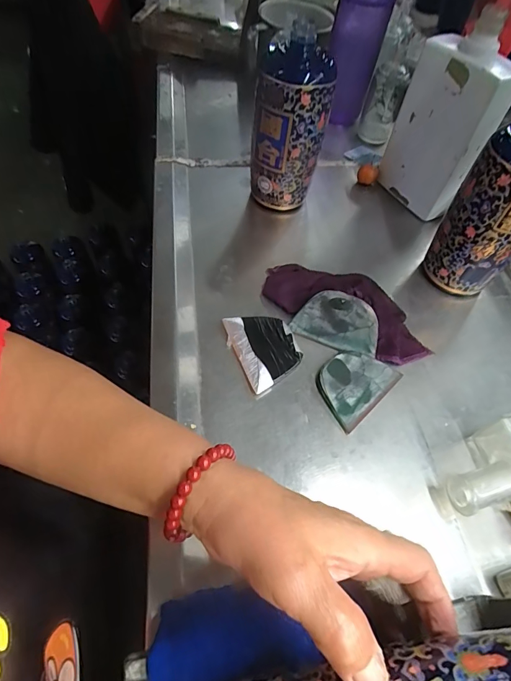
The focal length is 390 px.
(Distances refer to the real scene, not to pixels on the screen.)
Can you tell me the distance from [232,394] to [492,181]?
30.2cm

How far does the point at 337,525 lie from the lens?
0.639 feet

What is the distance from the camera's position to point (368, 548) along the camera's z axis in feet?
0.634

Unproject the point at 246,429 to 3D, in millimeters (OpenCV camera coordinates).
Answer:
(-8, 77, 343)

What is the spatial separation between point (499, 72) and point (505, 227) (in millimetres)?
165

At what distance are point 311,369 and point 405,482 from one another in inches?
4.94

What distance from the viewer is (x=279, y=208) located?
20.04 inches

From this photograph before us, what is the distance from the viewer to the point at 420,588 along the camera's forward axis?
0.207 m

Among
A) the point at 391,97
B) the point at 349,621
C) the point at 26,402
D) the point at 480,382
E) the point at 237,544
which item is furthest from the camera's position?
the point at 391,97

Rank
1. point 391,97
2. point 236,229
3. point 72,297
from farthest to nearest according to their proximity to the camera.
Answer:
point 72,297 → point 391,97 → point 236,229

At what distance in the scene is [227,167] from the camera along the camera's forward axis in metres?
0.563

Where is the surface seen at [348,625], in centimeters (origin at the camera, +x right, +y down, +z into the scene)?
(3.8, 11.5, 16.0)

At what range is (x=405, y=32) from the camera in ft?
2.169

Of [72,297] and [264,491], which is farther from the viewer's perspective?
[72,297]

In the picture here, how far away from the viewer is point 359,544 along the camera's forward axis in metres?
0.192

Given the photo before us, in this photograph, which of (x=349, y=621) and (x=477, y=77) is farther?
(x=477, y=77)

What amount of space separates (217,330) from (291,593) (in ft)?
0.904

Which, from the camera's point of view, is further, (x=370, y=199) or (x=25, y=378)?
(x=370, y=199)

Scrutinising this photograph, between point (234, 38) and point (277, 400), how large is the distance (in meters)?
0.730

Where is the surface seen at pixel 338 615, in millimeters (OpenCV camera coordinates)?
(34, 112, 161)

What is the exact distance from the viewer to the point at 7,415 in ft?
0.795

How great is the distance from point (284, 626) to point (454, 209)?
0.393 metres

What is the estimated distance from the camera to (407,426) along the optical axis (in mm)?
359
